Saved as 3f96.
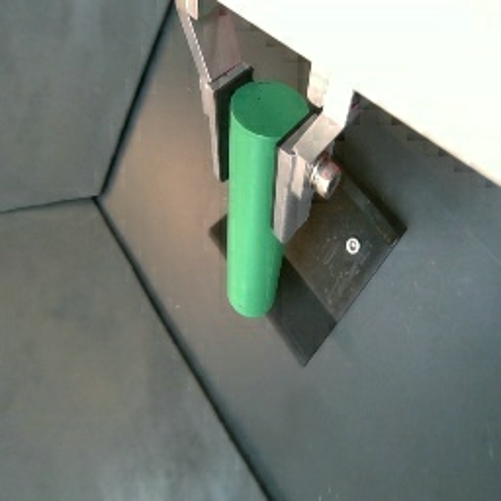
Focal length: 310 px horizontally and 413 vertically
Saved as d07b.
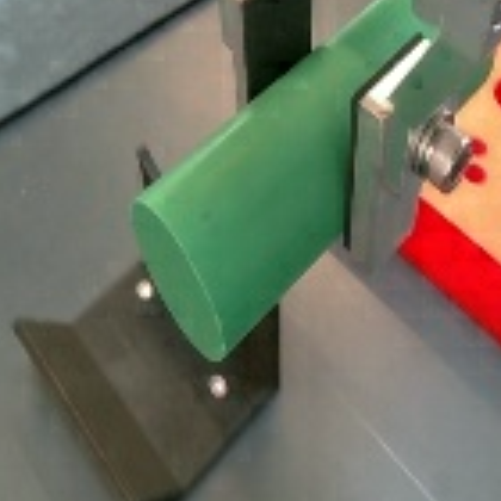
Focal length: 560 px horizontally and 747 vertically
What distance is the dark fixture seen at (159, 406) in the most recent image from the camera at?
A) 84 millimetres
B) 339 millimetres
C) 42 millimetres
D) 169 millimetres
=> B
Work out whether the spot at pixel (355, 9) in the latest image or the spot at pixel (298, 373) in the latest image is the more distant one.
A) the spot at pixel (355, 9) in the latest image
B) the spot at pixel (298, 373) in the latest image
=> A
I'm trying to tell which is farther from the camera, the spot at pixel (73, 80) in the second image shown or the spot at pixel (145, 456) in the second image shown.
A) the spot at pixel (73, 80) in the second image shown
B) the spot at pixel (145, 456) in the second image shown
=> A
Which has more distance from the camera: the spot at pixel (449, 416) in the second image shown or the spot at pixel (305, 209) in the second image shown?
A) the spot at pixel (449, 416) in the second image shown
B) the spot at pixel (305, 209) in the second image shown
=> A
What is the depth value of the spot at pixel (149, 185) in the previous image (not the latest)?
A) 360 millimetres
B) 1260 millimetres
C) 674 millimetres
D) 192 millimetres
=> A
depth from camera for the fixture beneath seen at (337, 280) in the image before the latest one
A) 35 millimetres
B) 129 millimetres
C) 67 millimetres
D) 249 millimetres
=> D
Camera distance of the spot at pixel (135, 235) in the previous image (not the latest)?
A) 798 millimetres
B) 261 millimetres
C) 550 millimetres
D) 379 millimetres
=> D
